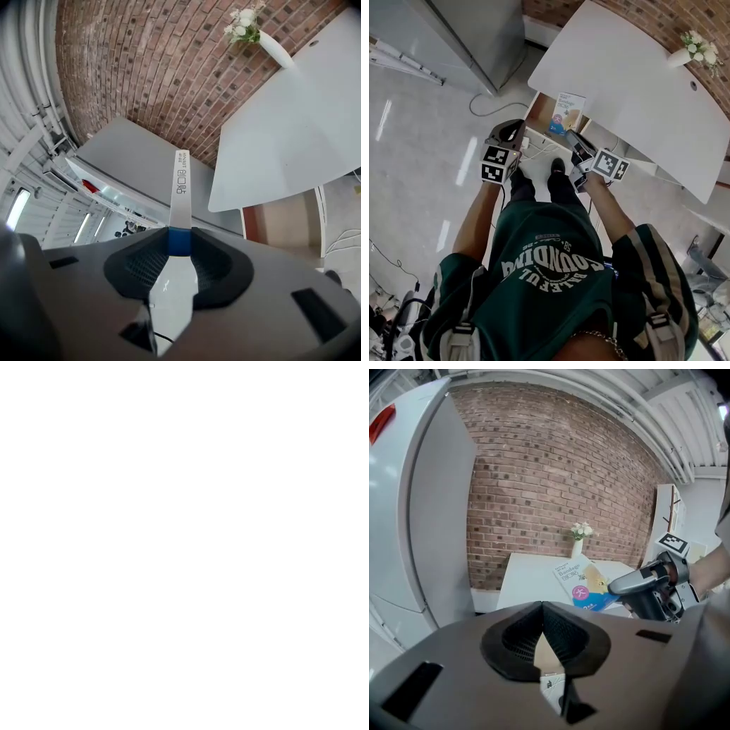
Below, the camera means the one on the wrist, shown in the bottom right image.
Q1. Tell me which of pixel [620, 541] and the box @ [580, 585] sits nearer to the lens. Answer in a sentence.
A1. The box @ [580, 585] sits closer.

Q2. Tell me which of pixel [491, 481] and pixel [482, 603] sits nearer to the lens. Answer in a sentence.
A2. Pixel [491, 481] sits closer.

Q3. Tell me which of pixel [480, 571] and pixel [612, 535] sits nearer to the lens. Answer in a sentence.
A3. Pixel [480, 571] sits closer.

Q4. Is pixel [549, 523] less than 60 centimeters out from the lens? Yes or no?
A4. No

